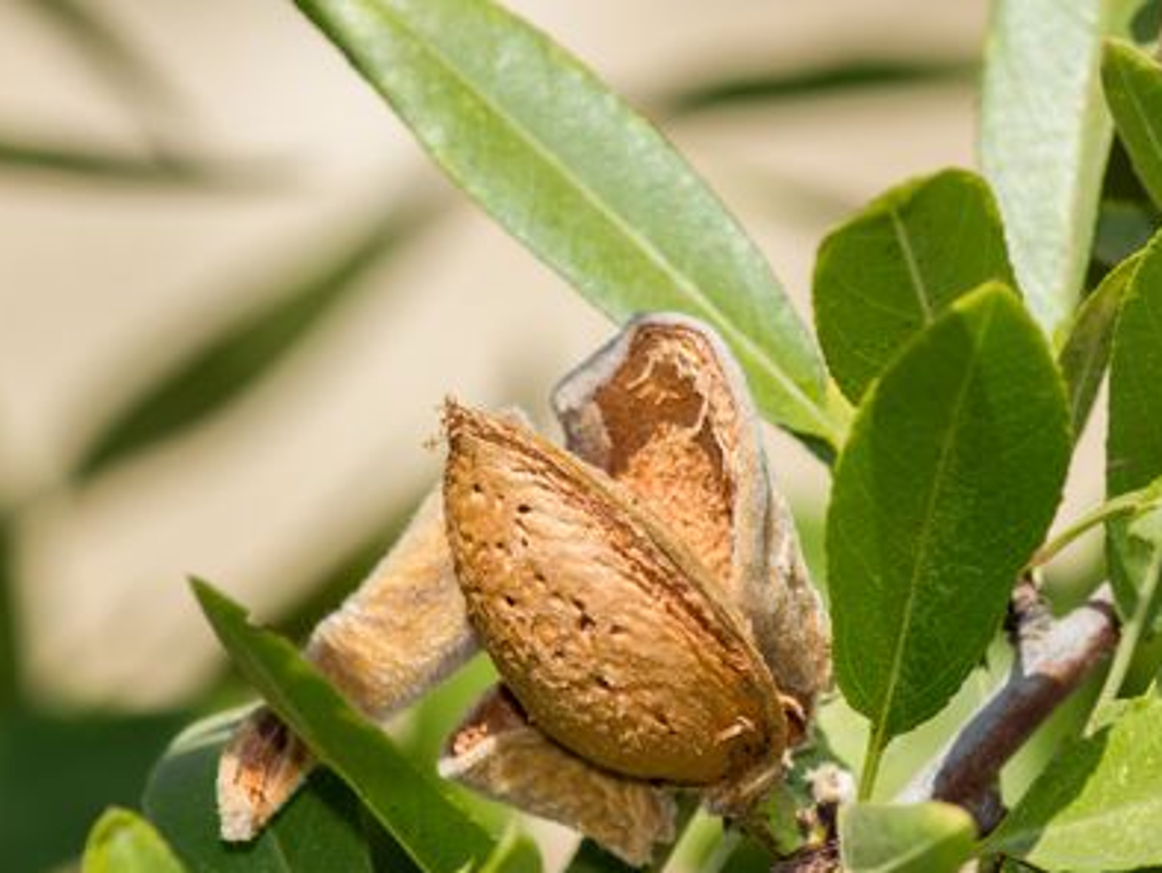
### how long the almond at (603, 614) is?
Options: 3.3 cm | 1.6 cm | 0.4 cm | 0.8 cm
3.3 cm

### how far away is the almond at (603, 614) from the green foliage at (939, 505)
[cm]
2.4 cm

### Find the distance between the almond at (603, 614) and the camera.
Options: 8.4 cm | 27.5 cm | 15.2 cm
27.5 cm

